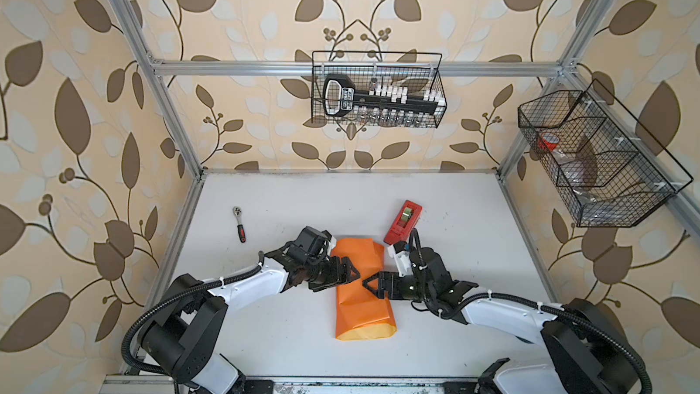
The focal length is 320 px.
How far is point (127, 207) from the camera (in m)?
0.87
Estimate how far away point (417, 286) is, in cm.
75.8
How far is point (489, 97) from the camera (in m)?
1.02
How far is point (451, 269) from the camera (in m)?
0.97
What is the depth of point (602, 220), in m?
0.67
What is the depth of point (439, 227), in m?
1.07
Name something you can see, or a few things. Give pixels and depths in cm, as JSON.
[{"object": "black socket set holder", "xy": [340, 98], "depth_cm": 85.7}, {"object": "small red-handled ratchet wrench", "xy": [237, 210], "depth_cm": 109.7}, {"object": "red cap in basket", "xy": [548, 143], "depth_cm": 81.9}]
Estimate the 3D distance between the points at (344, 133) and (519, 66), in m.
0.56
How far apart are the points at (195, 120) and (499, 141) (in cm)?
107.0
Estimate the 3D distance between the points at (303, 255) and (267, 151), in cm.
60.6
